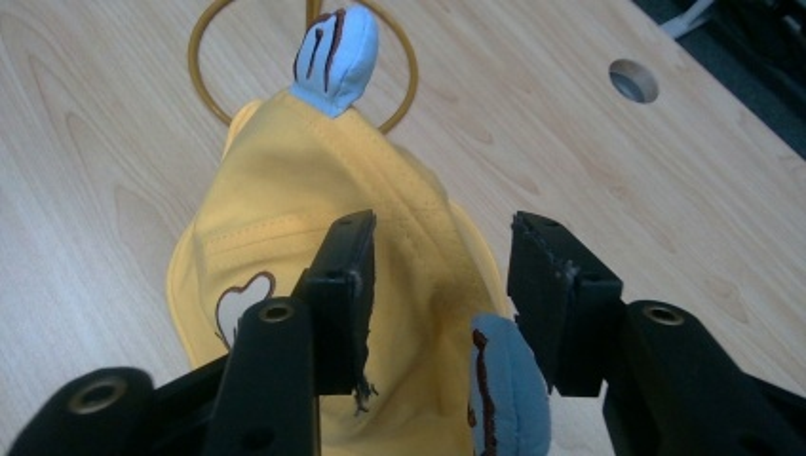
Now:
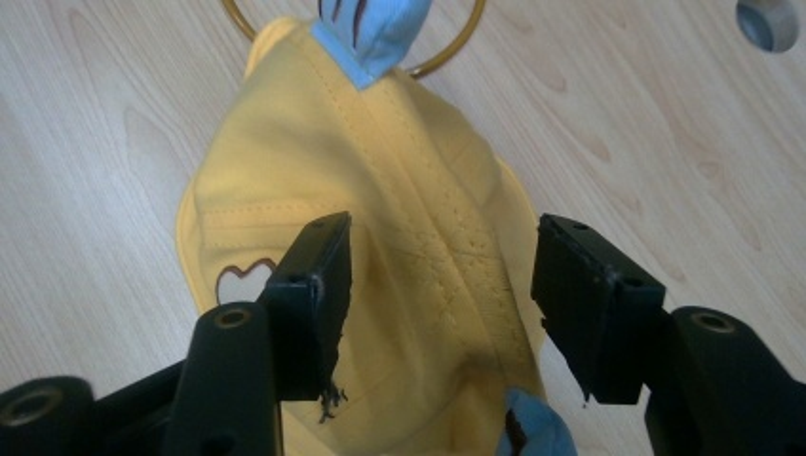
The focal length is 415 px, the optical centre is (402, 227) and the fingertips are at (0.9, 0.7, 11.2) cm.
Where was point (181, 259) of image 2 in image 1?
[171, 311]
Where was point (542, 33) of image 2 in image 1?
[466, 101]
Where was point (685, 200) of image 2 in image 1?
[606, 218]
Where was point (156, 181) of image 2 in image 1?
[145, 246]
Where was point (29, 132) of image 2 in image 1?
[24, 214]
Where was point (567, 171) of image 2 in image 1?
[506, 205]
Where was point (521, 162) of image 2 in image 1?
[467, 201]
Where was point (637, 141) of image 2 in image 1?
[557, 176]
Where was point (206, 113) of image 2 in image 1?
[190, 185]
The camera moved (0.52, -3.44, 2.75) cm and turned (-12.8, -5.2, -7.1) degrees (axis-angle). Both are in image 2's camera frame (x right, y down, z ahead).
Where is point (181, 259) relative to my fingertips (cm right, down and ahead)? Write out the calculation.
Same point in image 1: (171, 311)
Lens distortion: small
With the camera's turn undone = (171, 311) rotated by (12.8, 5.2, 7.1) degrees = (218, 191)
Shift in y = 191 - 259 = -68 px
Pixels from centre = 191 - 227 = -36 px
Depth = (focal length · move down - pixels from centre · move ahead) / shift = (415 · (-3.44) - (-36) · 2.75) / (-68) = (-1427.6 - (-99)) / (-68) = -1328.6 / (-68) = 19.5 cm
Right of the camera = (x - centre x) · depth / focal length = (181 - 402) · 19.5 / 415 = -10.4 cm
Down from the camera = (y - centre y) · depth / focal length = (259 - 227) · 19.5 / 415 = 1.5 cm
From the fingertips = (right, down, depth) - fingertips = (-10.4, 1.5, 19.5) - (0.9, 0.7, 11.2) = (-11.3, 0.8, 8.3) cm
If I closed now, would that point be between the fingertips? no
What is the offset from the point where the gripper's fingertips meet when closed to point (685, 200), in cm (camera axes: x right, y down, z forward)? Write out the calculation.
Same point in image 1: (606, 218)
Lens distortion: small
With the camera's turn undone = (606, 218) rotated by (12.8, 5.2, 7.1) degrees = (666, 151)
Shift in y = 151 - 200 = -49 px
Pixels from centre = 151 - 227 = -76 px
Depth = (focal length · move down - pixels from centre · move ahead) / shift = (415 · (-3.44) - (-76) · 2.75) / (-49) = (-1427.6 - (-209)) / (-49) = -1218.6 / (-49) = 24.9 cm
Right of the camera ≈ 17.2 cm
Down from the camera ≈ -1.6 cm
From the fingertips = (right, down, depth) - fingertips = (17.2, -1.6, 24.9) - (0.9, 0.7, 11.2) = (16.3, -2.3, 13.7) cm
If I closed now, would that point be between the fingertips? no
